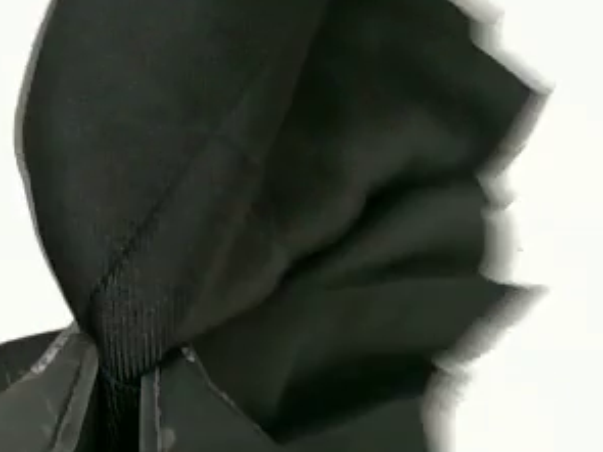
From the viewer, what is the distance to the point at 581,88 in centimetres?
52.0

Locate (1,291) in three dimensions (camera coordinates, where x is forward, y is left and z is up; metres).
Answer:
(0.488, 0.191, -0.042)

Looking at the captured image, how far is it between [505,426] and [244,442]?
1.338 feet

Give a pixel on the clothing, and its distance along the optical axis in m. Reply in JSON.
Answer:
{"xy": [203, 133], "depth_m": 0.139}

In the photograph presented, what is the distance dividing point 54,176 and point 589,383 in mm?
413

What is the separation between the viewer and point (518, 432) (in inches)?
18.37

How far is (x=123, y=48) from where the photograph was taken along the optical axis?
13.7 centimetres

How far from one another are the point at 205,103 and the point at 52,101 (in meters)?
0.027

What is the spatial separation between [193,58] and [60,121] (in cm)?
2.8

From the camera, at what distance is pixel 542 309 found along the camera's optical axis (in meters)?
0.485

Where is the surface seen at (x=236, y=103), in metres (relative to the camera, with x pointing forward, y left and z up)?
(0.145, 0.012, 0.022)

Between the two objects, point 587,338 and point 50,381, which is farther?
point 587,338

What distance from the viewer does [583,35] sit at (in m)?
0.530

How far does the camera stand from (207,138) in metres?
0.139

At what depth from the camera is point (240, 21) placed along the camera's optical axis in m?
0.149

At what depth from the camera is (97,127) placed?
5.08 inches
